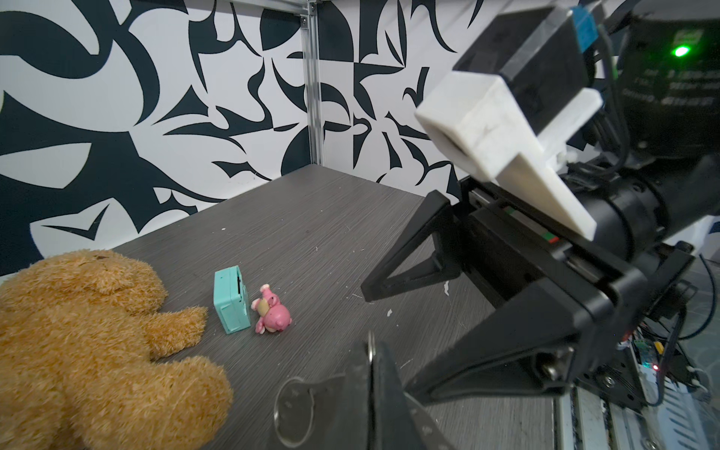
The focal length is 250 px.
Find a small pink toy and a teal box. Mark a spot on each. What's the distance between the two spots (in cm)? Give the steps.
Small pink toy: at (276, 321), depth ≈ 32.5 cm
Teal box: at (231, 293), depth ≈ 31.8 cm
Difference in the image plane ≈ 6.5 cm
Depth difference = 32.5 - 31.8 = 0.7 cm
Straight-line distance = √(difference in the image plane² + depth difference²) = √(6.5² + 0.7²) = 6.5 cm
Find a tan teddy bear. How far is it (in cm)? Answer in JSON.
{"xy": [86, 391], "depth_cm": 21.4}
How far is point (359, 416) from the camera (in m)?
0.06
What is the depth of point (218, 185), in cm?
65.0
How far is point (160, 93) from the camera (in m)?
0.51
